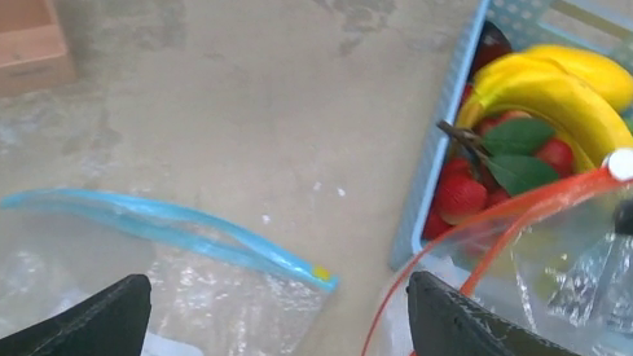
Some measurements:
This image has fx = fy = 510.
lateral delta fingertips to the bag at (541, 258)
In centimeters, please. 12.2 to the right
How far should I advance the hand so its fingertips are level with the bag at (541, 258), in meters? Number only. 0.059
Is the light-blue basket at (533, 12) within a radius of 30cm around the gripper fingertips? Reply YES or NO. NO
